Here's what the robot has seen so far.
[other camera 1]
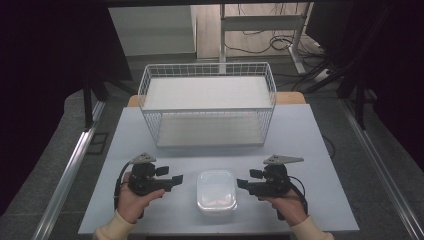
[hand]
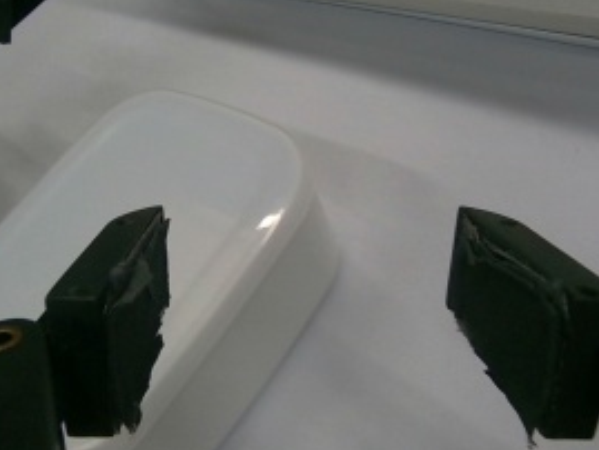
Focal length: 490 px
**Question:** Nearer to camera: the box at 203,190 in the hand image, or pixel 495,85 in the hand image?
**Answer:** box at 203,190 in the hand image

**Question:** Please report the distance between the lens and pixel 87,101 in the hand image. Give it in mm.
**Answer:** 331

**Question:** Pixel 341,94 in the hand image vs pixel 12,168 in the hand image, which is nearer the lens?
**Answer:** pixel 341,94 in the hand image

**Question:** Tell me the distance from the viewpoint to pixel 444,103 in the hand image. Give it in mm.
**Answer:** 231

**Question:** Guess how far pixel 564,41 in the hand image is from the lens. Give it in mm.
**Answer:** 224

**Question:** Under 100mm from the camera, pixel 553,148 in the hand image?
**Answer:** No

